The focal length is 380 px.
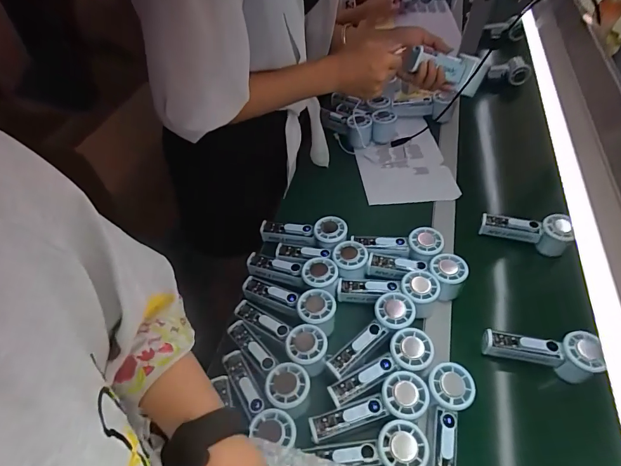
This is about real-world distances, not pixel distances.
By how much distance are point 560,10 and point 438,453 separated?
0.522m

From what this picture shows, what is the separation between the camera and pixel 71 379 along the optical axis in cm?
17.4

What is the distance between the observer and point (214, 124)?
475mm

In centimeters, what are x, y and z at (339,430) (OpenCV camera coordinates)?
(3.7, 24.6, 47.3)

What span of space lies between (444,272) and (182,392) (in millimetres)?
426

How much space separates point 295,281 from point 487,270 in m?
0.414

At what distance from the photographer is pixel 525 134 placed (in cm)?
116.3

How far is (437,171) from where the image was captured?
33.16 inches

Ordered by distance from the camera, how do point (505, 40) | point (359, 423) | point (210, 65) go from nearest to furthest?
point (210, 65) < point (359, 423) < point (505, 40)

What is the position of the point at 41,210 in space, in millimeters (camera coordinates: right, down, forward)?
(-135, -11, 189)

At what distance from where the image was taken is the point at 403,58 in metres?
0.596

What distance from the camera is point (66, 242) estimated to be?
7.96 inches

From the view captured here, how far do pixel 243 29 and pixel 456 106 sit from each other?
25.45 inches

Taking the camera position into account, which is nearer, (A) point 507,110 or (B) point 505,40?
(A) point 507,110

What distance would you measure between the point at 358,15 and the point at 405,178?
0.656 meters

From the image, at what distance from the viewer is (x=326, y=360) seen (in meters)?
0.528

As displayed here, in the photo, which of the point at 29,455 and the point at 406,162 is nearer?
the point at 29,455

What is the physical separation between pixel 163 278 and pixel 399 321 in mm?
336

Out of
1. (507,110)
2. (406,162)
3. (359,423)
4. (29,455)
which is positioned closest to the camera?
(29,455)

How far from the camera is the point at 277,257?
64.6 cm

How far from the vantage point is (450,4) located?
141.6cm

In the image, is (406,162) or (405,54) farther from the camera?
(406,162)

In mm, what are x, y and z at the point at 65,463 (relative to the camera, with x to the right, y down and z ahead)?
(-103, 97, 157)
